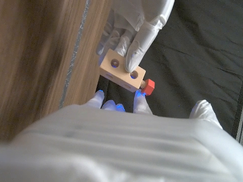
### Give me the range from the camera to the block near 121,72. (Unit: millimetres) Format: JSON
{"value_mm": 165}

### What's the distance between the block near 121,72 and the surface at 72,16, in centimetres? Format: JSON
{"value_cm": 22.5}

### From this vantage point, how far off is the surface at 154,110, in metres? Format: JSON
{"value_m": 0.581}

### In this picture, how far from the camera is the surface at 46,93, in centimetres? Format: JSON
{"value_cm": 28.0}

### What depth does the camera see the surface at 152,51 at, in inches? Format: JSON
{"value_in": 23.8}

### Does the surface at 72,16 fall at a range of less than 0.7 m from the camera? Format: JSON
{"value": true}

